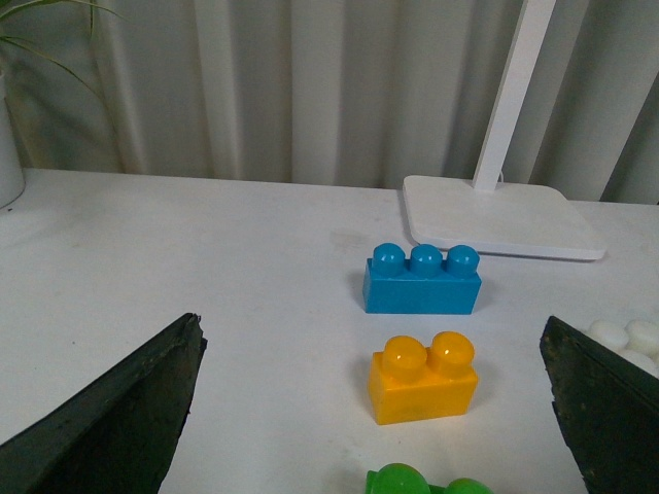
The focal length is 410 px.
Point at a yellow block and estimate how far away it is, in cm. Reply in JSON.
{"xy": [417, 383], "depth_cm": 25.7}
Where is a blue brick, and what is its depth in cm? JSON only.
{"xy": [424, 283], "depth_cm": 35.0}
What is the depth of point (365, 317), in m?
0.365
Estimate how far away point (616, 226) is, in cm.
53.4
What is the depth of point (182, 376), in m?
0.088
